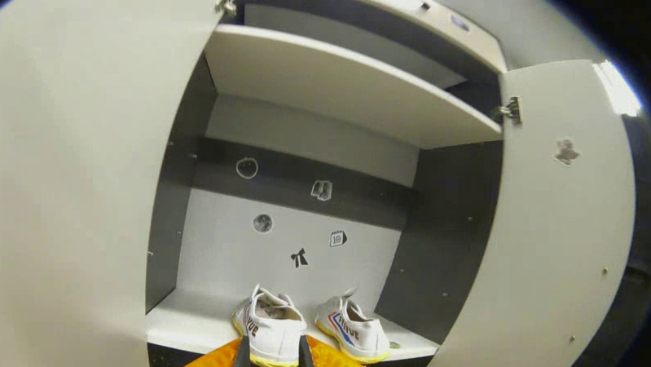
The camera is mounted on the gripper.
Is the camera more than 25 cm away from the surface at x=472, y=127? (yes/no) yes
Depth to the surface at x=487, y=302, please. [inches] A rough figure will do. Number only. 12
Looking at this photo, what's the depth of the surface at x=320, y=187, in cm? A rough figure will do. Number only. 54
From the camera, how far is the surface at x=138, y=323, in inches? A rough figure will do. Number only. 8
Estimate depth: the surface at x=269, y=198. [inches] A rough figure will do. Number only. 20
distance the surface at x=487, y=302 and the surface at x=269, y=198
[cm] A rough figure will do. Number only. 44
